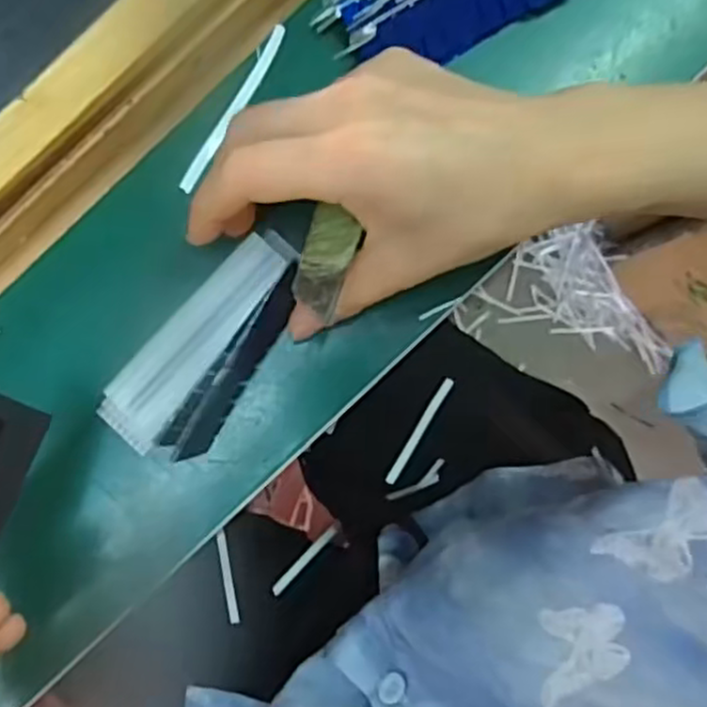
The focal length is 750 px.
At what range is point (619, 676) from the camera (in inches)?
8.64

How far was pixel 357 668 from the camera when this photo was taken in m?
0.321

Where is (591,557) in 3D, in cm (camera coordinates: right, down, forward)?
(7.6, 6.6, 25.0)

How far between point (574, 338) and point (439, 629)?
835 millimetres

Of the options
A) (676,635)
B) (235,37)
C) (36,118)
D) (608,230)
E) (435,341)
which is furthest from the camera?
(608,230)

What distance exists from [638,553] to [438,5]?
217 millimetres

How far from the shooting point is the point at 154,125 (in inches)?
11.38

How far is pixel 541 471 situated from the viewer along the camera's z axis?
1.514ft

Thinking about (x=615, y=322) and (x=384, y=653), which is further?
(x=615, y=322)

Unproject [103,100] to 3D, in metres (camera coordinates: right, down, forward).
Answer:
(-0.084, -0.086, 0.246)

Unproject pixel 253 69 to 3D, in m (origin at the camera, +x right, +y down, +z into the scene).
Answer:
(-0.042, -0.118, 0.309)

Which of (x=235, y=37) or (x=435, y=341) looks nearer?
(x=235, y=37)

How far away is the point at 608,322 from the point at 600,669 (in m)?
0.894

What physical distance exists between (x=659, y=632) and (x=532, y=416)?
341 mm

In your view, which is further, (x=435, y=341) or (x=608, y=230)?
(x=608, y=230)

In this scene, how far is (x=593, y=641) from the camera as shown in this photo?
0.230 m

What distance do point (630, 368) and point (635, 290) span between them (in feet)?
0.359

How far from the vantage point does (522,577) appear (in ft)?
0.884

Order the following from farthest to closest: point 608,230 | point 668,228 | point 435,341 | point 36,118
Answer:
point 608,230 > point 668,228 > point 435,341 > point 36,118

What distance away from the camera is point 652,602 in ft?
0.735

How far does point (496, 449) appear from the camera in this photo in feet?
1.870

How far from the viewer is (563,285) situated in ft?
3.477

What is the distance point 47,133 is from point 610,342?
0.943m
